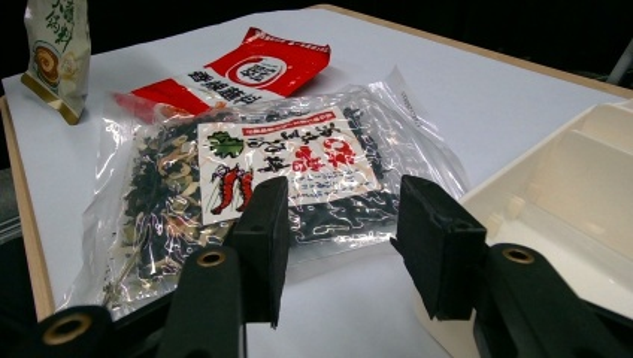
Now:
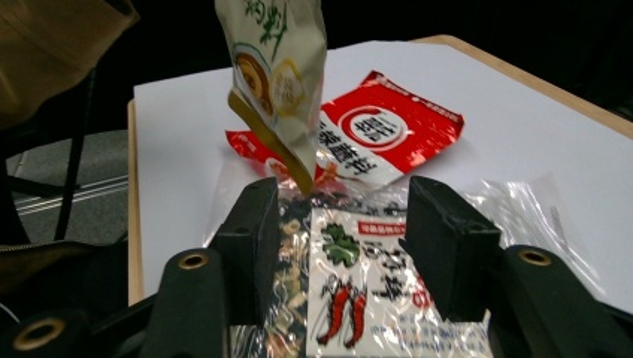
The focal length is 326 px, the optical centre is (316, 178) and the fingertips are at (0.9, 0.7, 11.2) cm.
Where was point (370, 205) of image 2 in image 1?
[254, 118]
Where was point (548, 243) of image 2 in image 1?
[402, 117]
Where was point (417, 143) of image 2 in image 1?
[295, 74]
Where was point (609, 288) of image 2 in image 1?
[449, 139]
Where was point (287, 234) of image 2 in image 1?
[176, 146]
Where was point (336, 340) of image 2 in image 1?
[229, 208]
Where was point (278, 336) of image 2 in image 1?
[176, 217]
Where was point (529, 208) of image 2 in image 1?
[385, 96]
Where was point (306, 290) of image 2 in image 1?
[198, 179]
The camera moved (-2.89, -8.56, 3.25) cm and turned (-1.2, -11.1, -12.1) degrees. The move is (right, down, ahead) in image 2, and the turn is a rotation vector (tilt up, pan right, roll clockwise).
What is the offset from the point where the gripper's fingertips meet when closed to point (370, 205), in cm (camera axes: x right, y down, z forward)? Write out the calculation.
In image 1: (254, 118)
Lens distortion: small
With the camera's turn undone = (254, 118) rotated by (1.2, 11.1, 12.1) degrees = (332, 107)
Shift in y = 107 - 205 = -98 px
Pixels from centre = 107 - 178 = -71 px
Depth = (focal length · move down - pixels from centre · move ahead) / shift = (326 · (-8.56) - (-71) · 3.25) / (-98) = (-2790.56 - (-230.75)) / (-98) = -2559.81 / (-98) = 26.1 cm
Right of the camera = (x - centre x) · depth / focal length = (370 - 316) · 26.1 / 326 = 4.3 cm
Down from the camera = (y - centre y) · depth / focal length = (205 - 178) · 26.1 / 326 = 2.2 cm
From the fingertips = (right, down, depth) - fingertips = (4.3, 2.2, 26.1) - (0.9, 0.7, 11.2) = (3.4, 1.5, 14.9) cm
Would closing now pinch that exact spot? no
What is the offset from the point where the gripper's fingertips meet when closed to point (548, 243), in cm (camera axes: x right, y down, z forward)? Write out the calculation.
In image 1: (402, 117)
Lens distortion: small
With the camera's turn undone = (402, 117) rotated by (1.2, 11.1, 12.1) degrees = (487, 133)
Shift in y = 133 - 243 = -110 px
Pixels from centre = 133 - 178 = -45 px
Depth = (focal length · move down - pixels from centre · move ahead) / shift = (326 · (-8.56) - (-45) · 3.25) / (-110) = (-2790.56 - (-146.25)) / (-110) = -2644.31 / (-110) = 24.0 cm
Right of the camera ≈ 17.3 cm
Down from the camera ≈ 4.9 cm
From the fingertips = (right, down, depth) - fingertips = (17.3, 4.9, 24.0) - (0.9, 0.7, 11.2) = (16.4, 4.2, 12.8) cm
Would closing now pinch that exact spot? no
